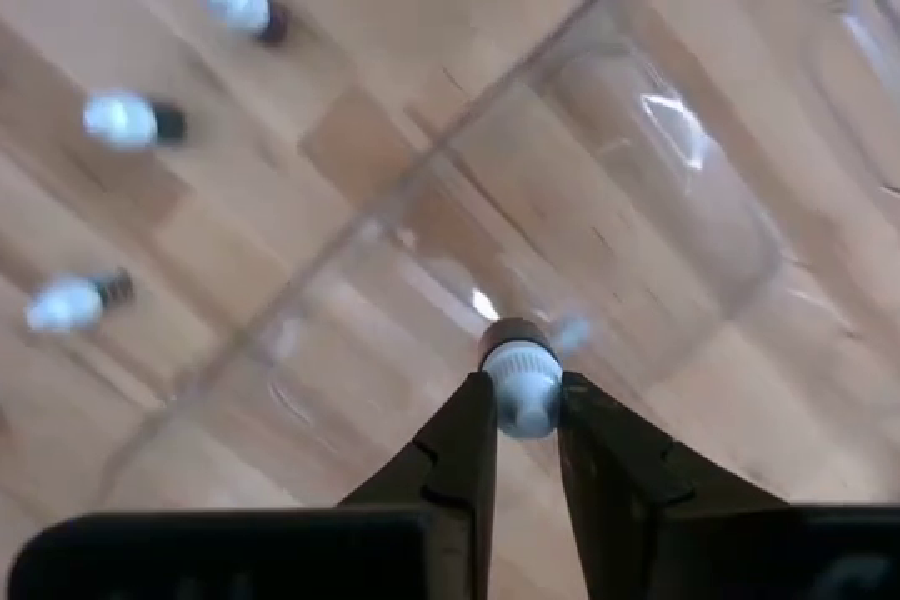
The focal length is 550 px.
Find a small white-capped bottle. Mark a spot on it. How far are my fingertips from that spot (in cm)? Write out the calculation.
Where the fingertips would meet: at (534, 396), depth ≈ 10.9 cm
Small white-capped bottle: at (72, 302), depth ≈ 21.0 cm
Forward = object depth - fingertip depth = 21.0 - 10.9 = 10.1 cm
Right of the fingertips ≈ -17.0 cm
Down from the fingertips ≈ -1.9 cm
Straight-line distance = √(forward² + right² + down²) = √(10.1² + (-17.0)² + (-1.9)²) = 19.9 cm
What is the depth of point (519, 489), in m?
0.287
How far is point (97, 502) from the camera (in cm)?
27.2
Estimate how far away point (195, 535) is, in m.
0.035
